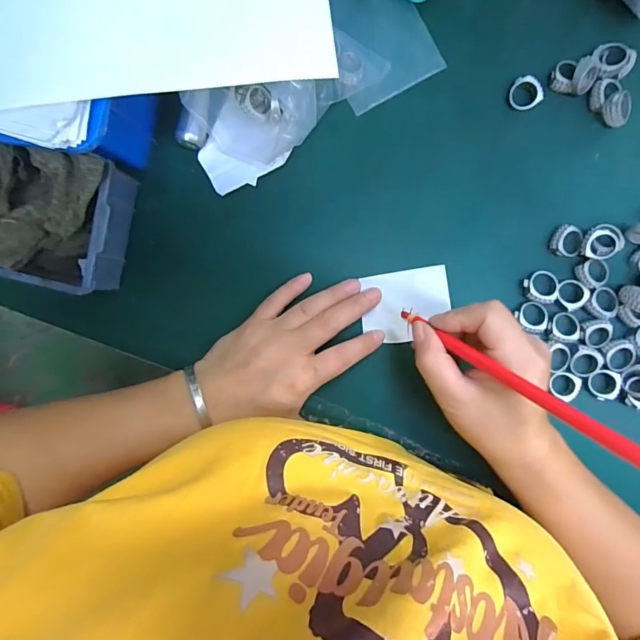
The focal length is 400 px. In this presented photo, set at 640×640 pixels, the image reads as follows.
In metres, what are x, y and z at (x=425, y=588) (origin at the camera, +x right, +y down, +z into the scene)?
(0.043, 0.107, 0.167)

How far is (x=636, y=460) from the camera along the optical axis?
17.8 cm

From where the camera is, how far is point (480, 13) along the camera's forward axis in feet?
0.99

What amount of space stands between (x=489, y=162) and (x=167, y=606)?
1.088 feet

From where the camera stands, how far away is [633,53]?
0.944ft

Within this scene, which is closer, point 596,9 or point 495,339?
point 495,339

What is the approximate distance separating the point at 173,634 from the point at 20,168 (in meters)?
0.29

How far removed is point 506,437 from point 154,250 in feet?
0.96

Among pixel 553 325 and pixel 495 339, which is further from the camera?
pixel 553 325

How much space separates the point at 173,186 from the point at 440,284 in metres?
0.23

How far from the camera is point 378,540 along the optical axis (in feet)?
0.64

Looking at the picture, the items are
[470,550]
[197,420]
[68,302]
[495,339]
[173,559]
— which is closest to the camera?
[173,559]

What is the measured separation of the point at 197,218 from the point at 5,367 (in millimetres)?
1078

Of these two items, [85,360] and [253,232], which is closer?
[253,232]

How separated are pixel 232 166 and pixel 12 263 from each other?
0.17m

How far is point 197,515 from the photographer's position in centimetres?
18.1

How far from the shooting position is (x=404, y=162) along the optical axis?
0.32 meters

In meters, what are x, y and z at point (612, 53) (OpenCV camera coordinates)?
(0.221, -0.201, 0.289)

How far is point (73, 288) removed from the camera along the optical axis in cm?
29.0

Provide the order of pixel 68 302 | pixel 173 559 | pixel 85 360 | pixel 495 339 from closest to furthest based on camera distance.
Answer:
pixel 173 559, pixel 495 339, pixel 68 302, pixel 85 360

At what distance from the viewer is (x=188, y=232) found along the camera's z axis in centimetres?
32.9

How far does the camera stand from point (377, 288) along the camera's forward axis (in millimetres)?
319

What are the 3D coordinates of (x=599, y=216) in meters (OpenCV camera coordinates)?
(0.220, -0.082, 0.308)
